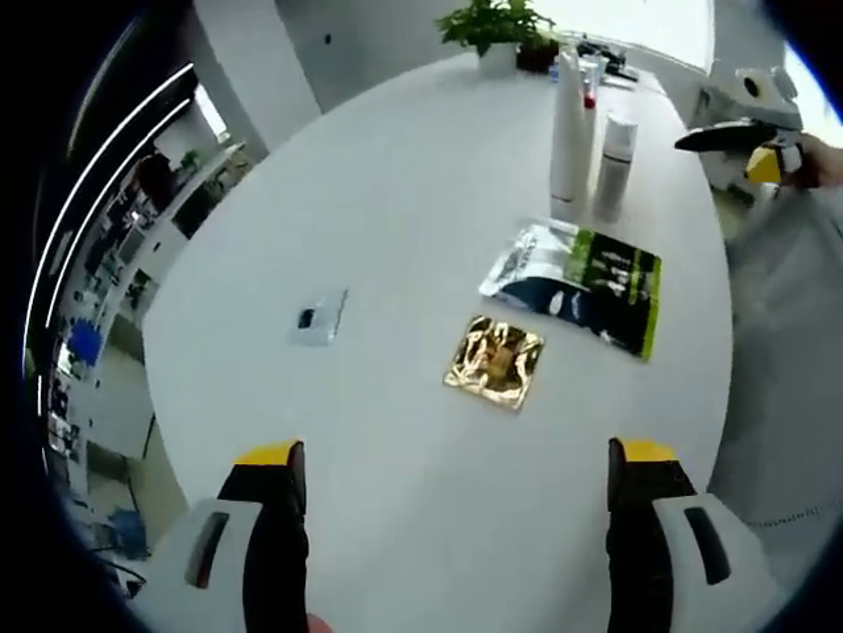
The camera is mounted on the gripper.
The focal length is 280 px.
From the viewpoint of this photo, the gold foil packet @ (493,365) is 21.1 centimeters away.
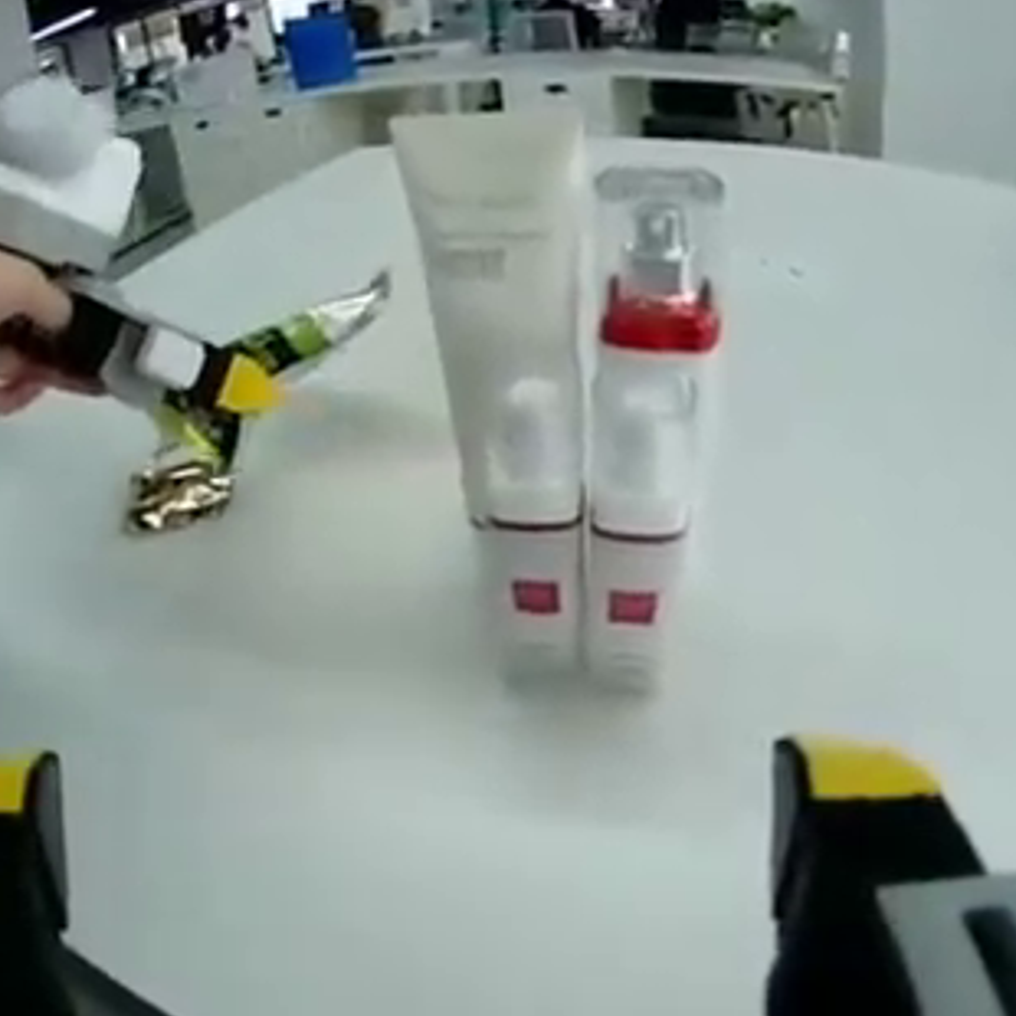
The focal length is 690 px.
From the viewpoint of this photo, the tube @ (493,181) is 19.3 centimeters away.
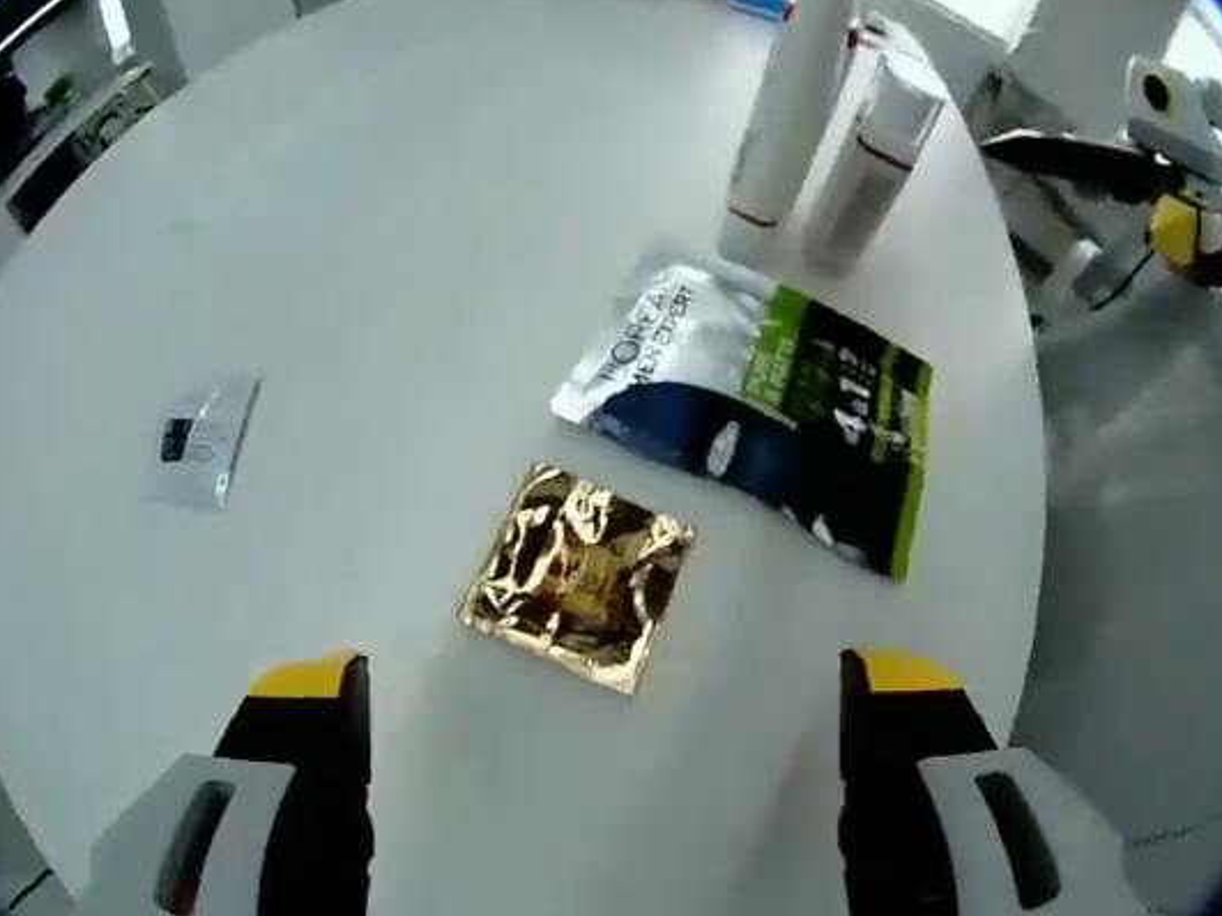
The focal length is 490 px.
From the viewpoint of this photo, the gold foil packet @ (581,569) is 16.2 centimeters away.
